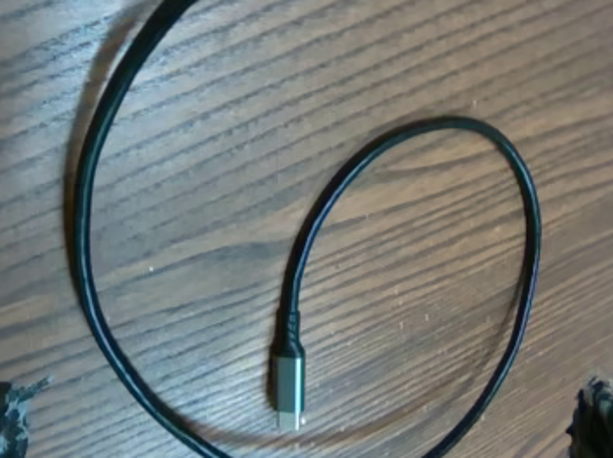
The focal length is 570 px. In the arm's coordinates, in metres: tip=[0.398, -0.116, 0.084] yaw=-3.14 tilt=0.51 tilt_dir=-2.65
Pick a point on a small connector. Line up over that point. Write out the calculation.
Small connector: pixel (287, 363)
Where the gripper would land: (169, 265)
Error right in the picture ≈ 0.039 m
Error up in the picture ≈ -0.039 m
Picture right, in the arm's axes = (cos(yaw), sin(yaw)) = (cos(-3.14), sin(-3.14)) = (-1.000, -0.002)
Picture up, in the arm's axes = (-sin(yaw), cos(yaw)) = (0.002, -1.000)
Move = error right * picture right + error up * picture up = 0.039 * (-1.000, -0.002) + (-0.039) * (0.002, -1.000) = (-0.039, 0.039) m
New position = tip + move = (0.398, -0.116) + (-0.039, 0.039) = (0.359, -0.077) m
Length of the move = sqrt((-0.039)^2 + 0.039^2) = 0.055 m
Lined up before the move (within 0.02 m)? 0.055 >= 0.02, so no
